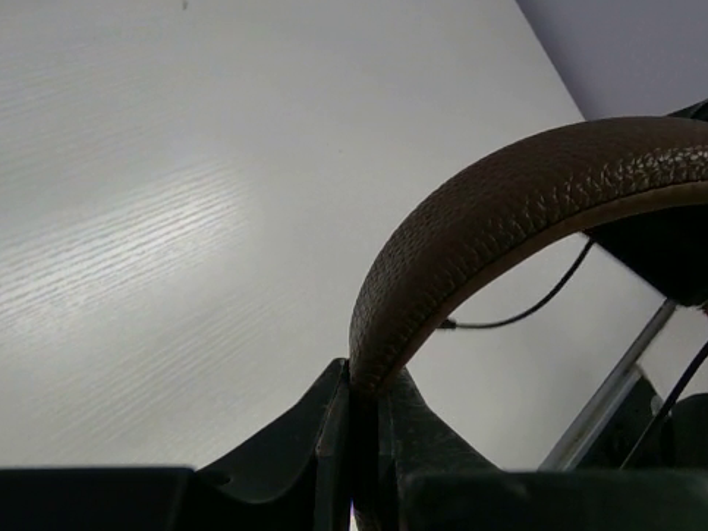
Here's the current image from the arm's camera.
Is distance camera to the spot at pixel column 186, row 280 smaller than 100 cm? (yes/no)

yes

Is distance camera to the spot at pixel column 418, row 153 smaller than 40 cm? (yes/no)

no

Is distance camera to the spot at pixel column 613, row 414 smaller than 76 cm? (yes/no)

yes

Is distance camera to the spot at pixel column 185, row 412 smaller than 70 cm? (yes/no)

yes

